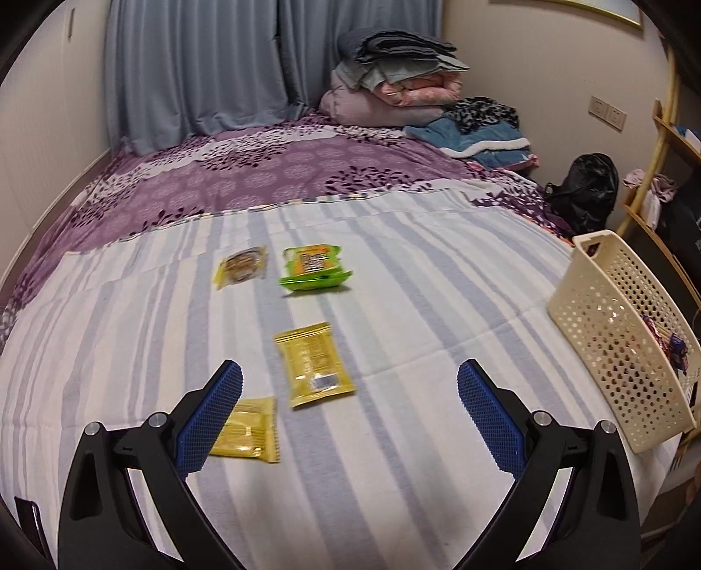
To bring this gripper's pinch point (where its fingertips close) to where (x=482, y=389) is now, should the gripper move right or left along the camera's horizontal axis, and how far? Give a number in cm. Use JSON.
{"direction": "right", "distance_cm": 5.0}

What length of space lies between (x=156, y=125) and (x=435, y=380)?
1487 mm

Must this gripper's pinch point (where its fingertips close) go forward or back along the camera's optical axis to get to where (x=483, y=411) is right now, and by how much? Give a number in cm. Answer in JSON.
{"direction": "back", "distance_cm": 4.8}

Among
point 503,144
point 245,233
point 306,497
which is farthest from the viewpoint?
point 503,144

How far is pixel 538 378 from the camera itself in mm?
217

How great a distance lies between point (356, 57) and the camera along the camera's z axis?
0.843 metres

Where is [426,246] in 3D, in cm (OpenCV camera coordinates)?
(11.5, -6.0, 38.1)

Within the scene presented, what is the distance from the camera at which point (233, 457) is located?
0.549ft

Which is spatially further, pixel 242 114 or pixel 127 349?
pixel 242 114

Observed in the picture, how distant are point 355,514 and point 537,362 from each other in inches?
9.18

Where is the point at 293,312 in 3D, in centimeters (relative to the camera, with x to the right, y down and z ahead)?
(-5.7, 2.7, 28.0)

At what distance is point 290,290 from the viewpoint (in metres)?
0.306

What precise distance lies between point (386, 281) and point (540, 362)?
0.207 meters

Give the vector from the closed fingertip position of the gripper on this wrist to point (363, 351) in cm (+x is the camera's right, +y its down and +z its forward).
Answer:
(1.5, 2.5, 11.5)

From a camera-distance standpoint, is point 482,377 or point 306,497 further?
point 306,497

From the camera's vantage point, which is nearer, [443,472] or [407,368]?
[443,472]

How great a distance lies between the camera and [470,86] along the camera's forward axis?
1.089 m

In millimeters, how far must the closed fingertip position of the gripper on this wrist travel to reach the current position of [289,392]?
111

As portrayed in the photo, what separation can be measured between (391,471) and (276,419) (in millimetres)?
100

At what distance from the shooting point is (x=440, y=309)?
28.7 cm

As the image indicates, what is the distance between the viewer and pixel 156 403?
0.616ft

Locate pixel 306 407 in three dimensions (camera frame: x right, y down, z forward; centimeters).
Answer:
(-3.3, 9.8, 20.4)

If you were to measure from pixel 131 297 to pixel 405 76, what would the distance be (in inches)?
50.02

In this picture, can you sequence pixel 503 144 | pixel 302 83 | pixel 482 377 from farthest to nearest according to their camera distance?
pixel 302 83
pixel 503 144
pixel 482 377

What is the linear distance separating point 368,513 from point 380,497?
0.051ft

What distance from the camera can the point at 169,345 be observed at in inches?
9.44

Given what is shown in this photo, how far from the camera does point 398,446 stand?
0.181m
